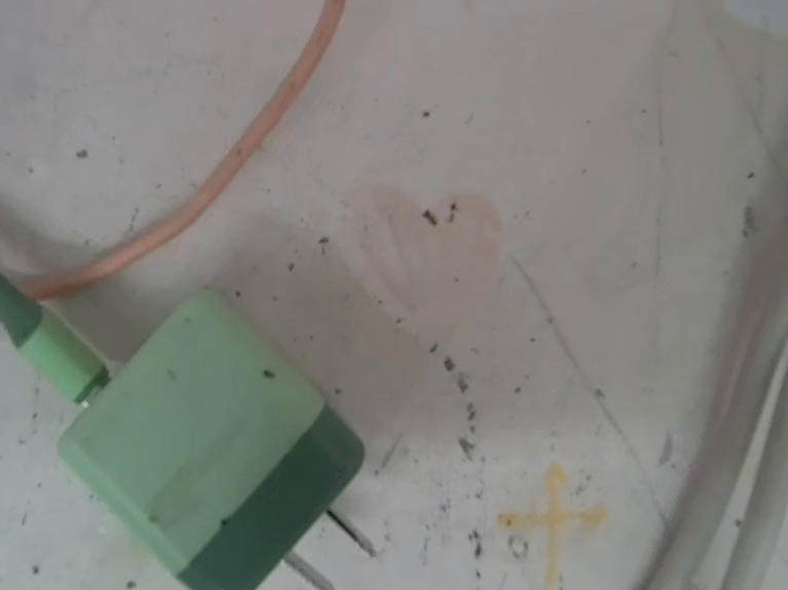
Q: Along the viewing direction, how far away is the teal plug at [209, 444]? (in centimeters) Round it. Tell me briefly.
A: The range from the camera to the teal plug at [209, 444] is 12 centimeters.
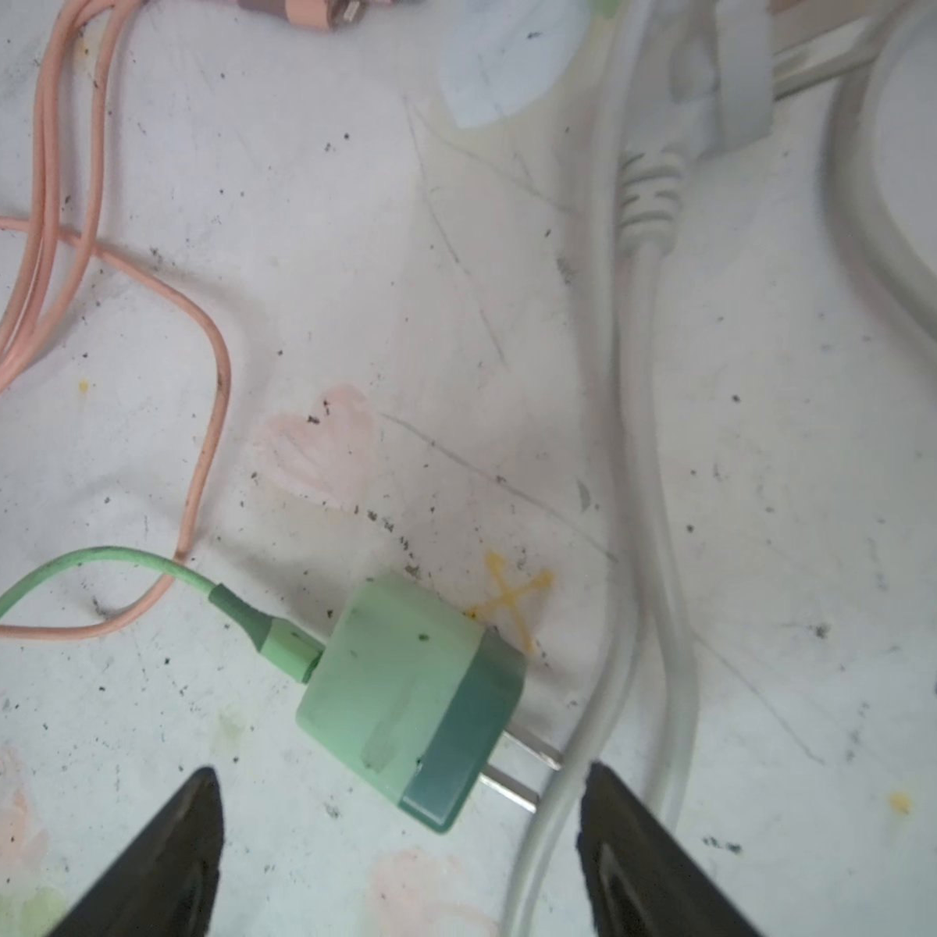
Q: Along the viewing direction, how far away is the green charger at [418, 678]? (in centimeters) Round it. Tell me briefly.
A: The range from the camera to the green charger at [418, 678] is 12 centimeters.
